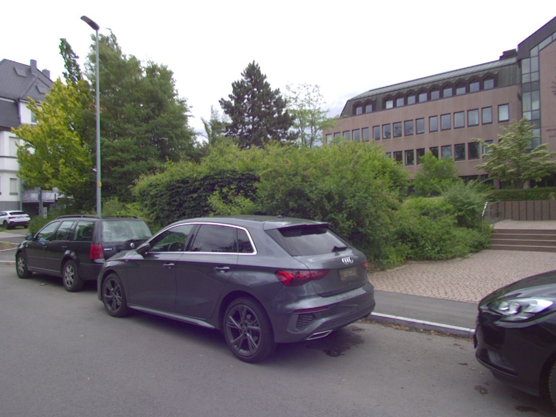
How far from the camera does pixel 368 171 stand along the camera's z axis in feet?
29.9

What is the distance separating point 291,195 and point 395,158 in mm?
4935

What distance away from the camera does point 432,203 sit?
13.1 meters

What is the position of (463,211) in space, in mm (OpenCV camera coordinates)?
(4999, 71, 10933)

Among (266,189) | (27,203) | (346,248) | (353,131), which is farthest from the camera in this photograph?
(353,131)

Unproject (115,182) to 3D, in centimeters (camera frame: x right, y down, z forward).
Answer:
(-837, -133, 1920)

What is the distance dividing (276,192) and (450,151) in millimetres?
48474

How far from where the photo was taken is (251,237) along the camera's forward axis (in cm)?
406

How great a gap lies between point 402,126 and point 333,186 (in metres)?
45.1

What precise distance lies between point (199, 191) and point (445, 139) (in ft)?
139

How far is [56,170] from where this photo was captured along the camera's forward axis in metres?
22.5

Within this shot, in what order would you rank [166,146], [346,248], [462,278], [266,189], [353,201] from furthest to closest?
[166,146], [266,189], [353,201], [462,278], [346,248]

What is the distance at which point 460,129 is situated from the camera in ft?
150

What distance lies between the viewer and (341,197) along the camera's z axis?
8328 millimetres

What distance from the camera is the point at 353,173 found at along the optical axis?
9.29 meters

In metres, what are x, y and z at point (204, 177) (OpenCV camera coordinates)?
(-2.14, -0.90, 11.11)

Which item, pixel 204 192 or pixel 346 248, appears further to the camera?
pixel 204 192

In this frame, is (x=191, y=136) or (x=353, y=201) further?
(x=191, y=136)

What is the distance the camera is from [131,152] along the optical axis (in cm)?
1940

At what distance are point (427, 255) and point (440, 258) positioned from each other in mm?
377

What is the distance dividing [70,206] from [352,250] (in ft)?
75.6

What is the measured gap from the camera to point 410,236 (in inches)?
416

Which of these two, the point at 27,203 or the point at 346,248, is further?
the point at 27,203
